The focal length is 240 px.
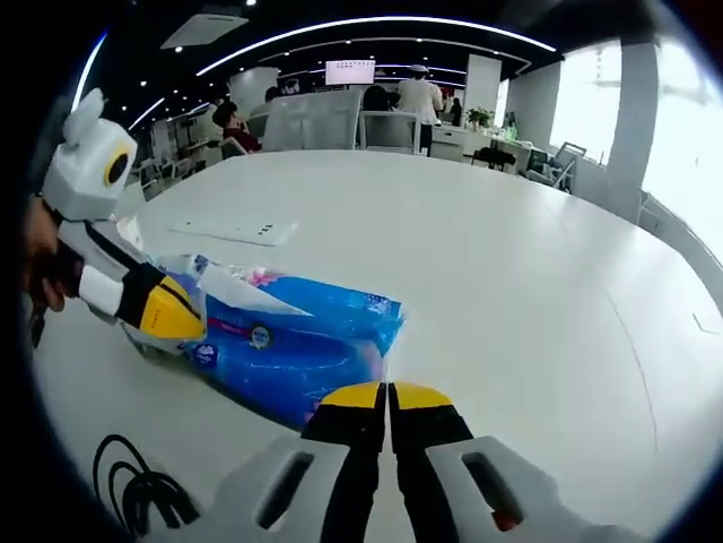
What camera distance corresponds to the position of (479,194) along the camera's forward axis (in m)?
0.479

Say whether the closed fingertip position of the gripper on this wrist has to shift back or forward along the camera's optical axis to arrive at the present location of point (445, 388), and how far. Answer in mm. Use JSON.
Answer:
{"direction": "forward", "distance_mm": 27}

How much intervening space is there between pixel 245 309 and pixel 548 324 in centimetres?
27.3

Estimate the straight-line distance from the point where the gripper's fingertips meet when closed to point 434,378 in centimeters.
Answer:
4.8

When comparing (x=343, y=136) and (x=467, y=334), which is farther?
(x=343, y=136)

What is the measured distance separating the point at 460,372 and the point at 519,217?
367mm

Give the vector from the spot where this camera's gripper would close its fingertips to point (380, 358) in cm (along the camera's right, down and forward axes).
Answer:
(-1.2, -0.4, 1.5)

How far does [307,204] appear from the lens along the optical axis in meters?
0.383

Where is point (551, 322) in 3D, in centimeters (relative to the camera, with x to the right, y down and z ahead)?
(18.2, 5.0, 20.3)

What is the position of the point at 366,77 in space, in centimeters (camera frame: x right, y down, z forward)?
(-18.2, -257.1, 230.5)

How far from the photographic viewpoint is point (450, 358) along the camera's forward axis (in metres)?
0.175

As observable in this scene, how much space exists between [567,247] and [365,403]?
0.438 m

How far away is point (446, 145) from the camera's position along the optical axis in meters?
2.468

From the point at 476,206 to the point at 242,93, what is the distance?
513.8 cm

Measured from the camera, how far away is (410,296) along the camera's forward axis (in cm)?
22.5

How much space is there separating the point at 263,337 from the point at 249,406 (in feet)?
0.181

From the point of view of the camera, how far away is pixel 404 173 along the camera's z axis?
0.548 metres

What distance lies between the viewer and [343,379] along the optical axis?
0.130 metres

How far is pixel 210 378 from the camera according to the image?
14.1cm

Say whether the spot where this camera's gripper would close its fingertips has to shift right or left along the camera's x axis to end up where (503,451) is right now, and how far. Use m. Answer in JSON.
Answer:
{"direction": "right", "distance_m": 0.024}

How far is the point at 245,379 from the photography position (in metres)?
0.124

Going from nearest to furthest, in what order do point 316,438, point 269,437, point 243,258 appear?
1. point 316,438
2. point 269,437
3. point 243,258

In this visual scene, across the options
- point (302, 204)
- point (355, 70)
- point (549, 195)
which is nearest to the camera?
point (302, 204)

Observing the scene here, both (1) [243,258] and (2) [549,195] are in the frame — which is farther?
(2) [549,195]

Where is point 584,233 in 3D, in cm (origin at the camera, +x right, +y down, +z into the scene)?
(48.0, -10.0, 40.4)

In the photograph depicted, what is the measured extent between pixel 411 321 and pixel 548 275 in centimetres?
21.3

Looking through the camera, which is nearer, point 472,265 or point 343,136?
point 472,265
